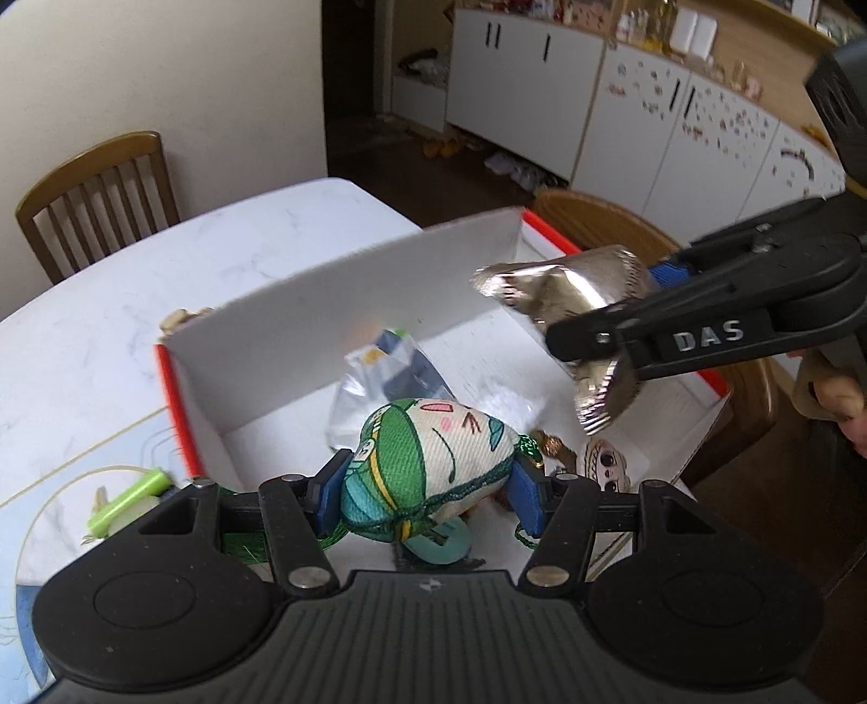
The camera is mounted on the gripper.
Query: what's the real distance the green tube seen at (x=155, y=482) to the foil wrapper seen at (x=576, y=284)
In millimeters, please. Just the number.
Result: 293
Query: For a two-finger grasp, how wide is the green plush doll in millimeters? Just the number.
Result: 46
